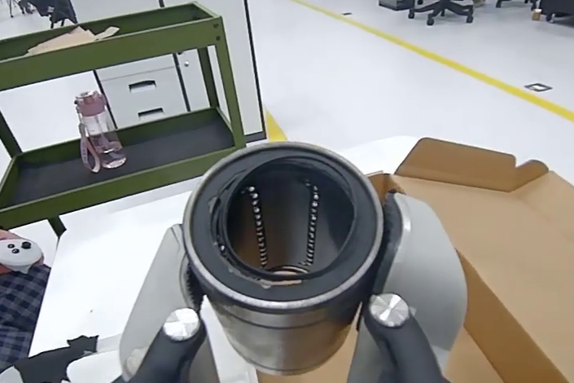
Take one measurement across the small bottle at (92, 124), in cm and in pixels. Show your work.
Physical span ≈ 21.2 cm
Endpoints: (82, 94), (107, 168)
Apparent span = √((107 − 82)² + (168 − 94)²) = 78 px
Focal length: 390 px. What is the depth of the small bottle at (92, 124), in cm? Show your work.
Distance from the camera = focal length × physical span ÷ apparent span = 390 × 21.2 ÷ 78 = 106.0 cm
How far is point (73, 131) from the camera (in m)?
2.492
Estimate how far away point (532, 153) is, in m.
1.719
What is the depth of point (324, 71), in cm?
289.6
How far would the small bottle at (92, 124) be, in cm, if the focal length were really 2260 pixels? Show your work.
Distance from the camera = focal length × physical span ÷ apparent span = 2260 × 21.2 ÷ 78 = 614.3 cm
